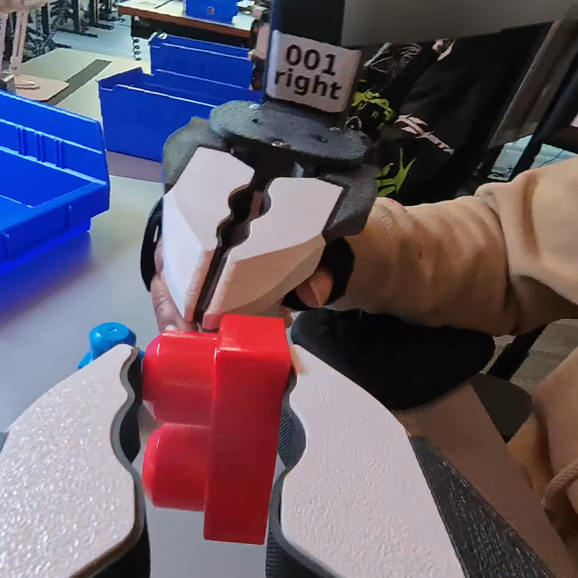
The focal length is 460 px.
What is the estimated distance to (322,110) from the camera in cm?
25.1

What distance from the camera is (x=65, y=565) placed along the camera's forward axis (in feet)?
0.18

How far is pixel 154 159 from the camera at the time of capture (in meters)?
0.79

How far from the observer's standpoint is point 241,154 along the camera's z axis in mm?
214

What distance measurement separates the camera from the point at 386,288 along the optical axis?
36.4cm

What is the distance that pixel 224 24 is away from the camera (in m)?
2.70

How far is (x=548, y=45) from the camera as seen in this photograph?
2.625ft

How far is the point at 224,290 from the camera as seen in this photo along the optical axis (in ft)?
0.47

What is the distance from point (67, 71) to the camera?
1.29 metres
